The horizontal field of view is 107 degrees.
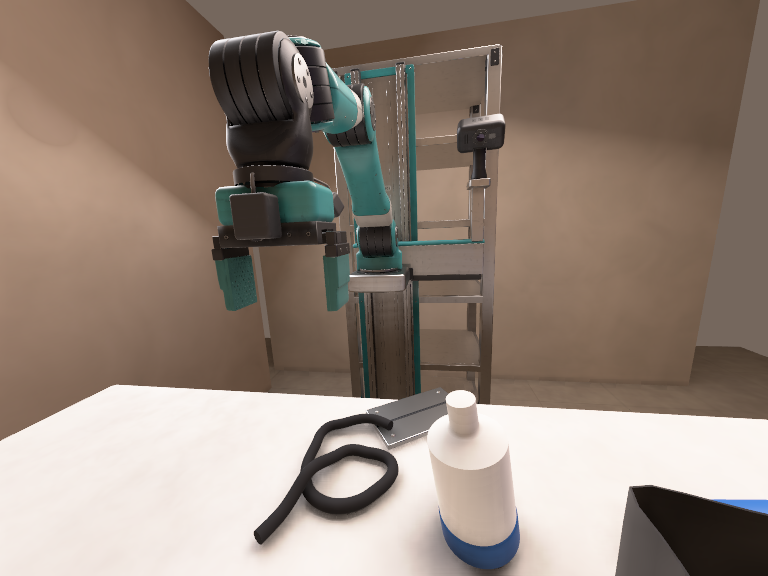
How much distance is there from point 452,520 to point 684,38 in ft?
8.674

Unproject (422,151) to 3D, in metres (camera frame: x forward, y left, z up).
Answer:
(0.967, -0.132, 0.468)

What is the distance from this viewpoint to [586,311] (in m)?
1.955

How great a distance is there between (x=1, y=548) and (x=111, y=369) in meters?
1.047

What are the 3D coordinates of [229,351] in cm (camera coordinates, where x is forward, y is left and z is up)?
(172.7, 94.7, -38.9)

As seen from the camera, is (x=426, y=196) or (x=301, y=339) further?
(x=301, y=339)

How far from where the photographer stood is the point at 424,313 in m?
2.142

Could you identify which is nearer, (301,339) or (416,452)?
(416,452)

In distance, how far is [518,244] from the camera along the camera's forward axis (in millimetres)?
1937

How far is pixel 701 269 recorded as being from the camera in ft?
5.888

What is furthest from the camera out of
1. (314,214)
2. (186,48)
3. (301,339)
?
(301,339)

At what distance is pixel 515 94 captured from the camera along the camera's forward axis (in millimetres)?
1762

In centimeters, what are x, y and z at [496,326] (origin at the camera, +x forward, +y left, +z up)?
(207.5, -82.9, -28.4)

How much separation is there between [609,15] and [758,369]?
8.870 ft

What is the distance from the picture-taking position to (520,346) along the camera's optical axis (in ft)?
6.814

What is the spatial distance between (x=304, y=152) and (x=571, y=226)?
2.099m

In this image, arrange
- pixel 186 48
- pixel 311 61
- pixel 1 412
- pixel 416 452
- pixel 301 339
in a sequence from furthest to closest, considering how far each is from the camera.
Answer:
pixel 301 339 > pixel 186 48 > pixel 1 412 > pixel 416 452 > pixel 311 61

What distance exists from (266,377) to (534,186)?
231.2 centimetres

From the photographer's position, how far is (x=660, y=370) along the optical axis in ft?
6.420

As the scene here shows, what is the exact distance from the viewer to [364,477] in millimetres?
348

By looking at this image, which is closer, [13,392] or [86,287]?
[13,392]

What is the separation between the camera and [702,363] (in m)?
2.243

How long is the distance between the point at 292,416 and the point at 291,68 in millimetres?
468
